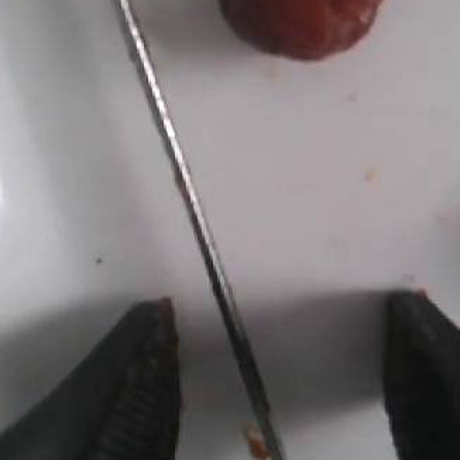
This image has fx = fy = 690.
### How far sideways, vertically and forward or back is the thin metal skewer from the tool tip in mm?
Left 22mm, up 49mm, forward 9mm.

